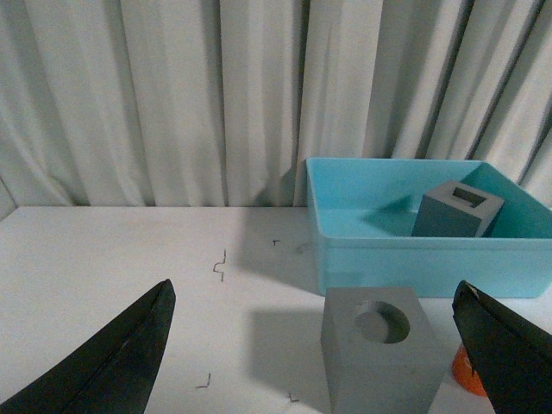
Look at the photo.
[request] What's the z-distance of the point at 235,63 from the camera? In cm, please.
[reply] approx. 49.2 cm
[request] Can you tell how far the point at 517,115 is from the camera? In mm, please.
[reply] approx. 553 mm
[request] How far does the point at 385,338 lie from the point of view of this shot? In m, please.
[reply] approx. 0.318 m
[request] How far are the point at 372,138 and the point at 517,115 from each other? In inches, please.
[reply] approx. 9.1 in
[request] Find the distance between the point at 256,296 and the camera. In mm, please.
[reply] approx. 454 mm
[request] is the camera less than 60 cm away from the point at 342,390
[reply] yes
